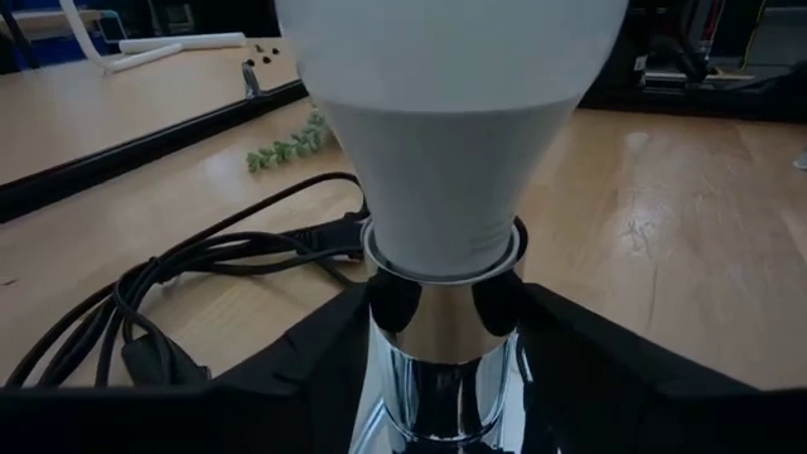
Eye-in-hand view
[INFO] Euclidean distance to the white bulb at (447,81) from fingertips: 6.6 centimetres
